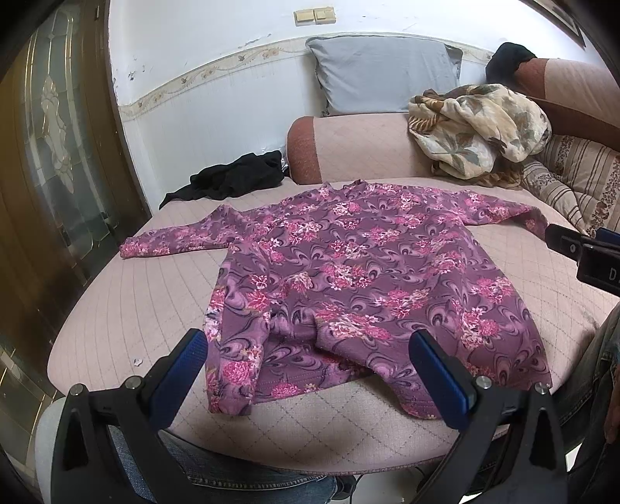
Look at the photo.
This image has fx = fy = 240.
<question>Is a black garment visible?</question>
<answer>Yes</answer>
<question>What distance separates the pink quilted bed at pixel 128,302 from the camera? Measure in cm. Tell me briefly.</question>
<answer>Somewhere near 33.9 centimeters.</answer>
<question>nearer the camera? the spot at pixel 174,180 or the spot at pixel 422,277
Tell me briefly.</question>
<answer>The spot at pixel 422,277, it seems.</answer>
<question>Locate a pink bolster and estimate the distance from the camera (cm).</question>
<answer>360,147, 67.7 centimeters</answer>
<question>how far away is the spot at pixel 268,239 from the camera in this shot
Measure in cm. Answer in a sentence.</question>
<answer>I'd estimate 38.3 centimeters.</answer>
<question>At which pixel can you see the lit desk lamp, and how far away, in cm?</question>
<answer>I can't tell, because I don't see any lit desk lamp.</answer>
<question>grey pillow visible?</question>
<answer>Yes</answer>
